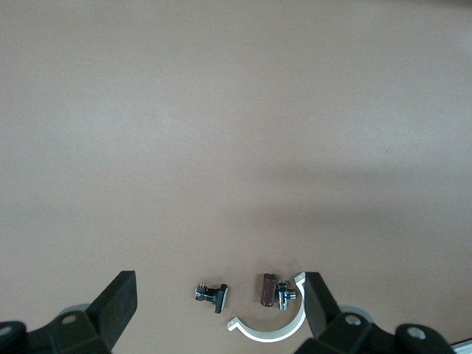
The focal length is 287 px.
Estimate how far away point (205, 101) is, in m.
0.567
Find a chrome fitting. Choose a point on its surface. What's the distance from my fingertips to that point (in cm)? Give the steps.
Where the fingertips would meet: at (220, 287), depth ≈ 16.4 cm
Chrome fitting: at (282, 295), depth ≈ 59.4 cm
Ahead = object depth − fingertip depth = 59.4 − 16.4 = 43.0 cm
Right of the fingertips ≈ 10.3 cm
Down from the fingertips ≈ 17.8 cm
Distance = √(ahead² + right² + down²) = √(43.0² + 10.3² + 17.8²) = 47.7 cm
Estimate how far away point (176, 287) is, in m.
0.609
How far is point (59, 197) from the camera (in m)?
0.583
